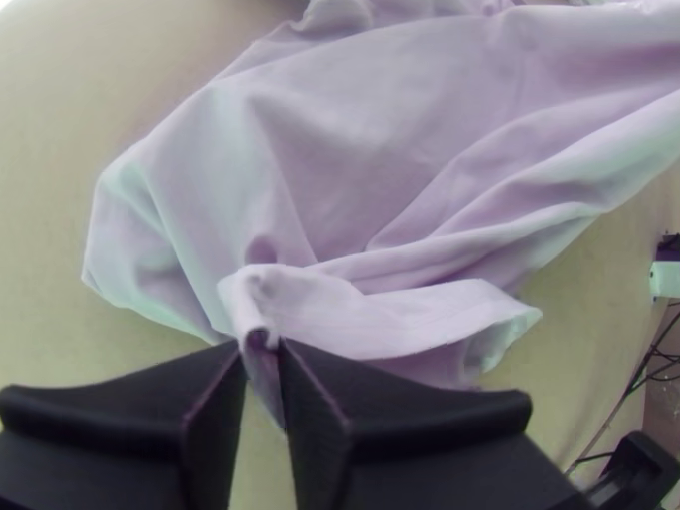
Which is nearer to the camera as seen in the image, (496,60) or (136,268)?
(136,268)

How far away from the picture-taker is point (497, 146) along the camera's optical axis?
0.21 metres

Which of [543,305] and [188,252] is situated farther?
[543,305]

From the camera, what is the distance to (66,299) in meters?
0.17

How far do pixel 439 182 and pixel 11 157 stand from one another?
0.30 metres

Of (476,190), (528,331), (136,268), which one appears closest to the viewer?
(136,268)

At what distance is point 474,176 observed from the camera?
20.3 cm

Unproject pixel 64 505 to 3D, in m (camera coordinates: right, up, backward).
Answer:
(-0.030, -0.030, -0.022)

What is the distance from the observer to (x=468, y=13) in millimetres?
220

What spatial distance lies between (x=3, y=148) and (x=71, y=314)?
0.14 metres

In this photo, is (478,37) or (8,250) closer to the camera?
(8,250)

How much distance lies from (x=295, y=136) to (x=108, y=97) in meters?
0.14

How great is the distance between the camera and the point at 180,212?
0.15 meters

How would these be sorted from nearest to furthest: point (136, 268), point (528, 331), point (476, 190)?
point (136, 268)
point (476, 190)
point (528, 331)

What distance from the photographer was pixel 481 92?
0.719 ft

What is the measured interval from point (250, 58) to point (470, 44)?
0.17m

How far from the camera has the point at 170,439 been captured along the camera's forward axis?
1.34 inches

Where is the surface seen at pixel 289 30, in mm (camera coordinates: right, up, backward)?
(-26, 156, -202)

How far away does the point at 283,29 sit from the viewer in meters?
0.20

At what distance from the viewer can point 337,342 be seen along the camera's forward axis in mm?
128

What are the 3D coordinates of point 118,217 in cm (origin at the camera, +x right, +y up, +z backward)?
(-11.5, 2.0, -15.4)

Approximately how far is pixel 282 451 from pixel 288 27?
0.959ft

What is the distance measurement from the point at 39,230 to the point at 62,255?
27 mm
